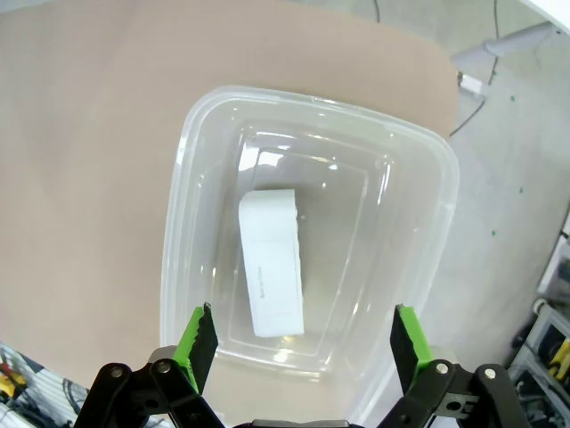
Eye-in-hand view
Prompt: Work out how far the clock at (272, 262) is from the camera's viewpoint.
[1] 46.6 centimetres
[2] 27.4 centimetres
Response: [2]

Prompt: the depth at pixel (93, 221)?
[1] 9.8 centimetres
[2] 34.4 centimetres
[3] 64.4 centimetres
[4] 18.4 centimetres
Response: [2]

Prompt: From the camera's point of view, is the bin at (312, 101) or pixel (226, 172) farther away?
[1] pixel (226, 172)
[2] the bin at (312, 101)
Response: [1]

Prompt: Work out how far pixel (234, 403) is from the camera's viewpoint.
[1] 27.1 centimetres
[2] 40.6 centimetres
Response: [2]

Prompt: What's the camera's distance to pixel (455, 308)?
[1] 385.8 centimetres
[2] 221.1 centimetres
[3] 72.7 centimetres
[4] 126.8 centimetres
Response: [4]

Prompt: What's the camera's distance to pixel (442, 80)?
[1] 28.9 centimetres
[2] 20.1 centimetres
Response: [1]

